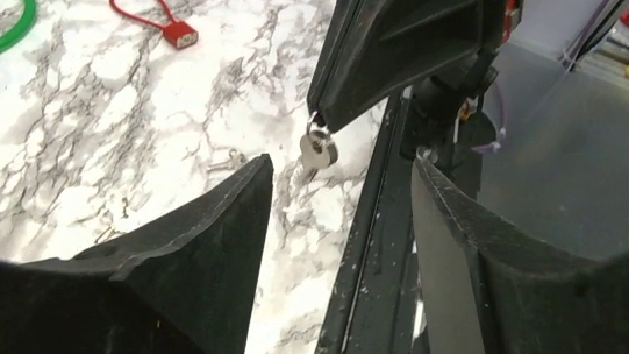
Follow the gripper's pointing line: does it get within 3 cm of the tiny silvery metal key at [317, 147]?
yep
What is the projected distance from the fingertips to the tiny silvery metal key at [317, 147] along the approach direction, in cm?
1.9
